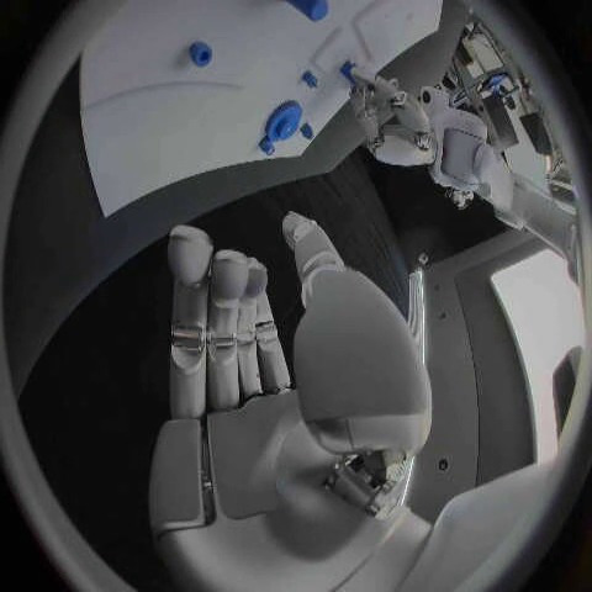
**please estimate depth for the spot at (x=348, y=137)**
17.4 in

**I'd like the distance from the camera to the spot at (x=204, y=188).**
8.9 in

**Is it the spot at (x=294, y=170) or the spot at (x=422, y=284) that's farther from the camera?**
The spot at (x=422, y=284)

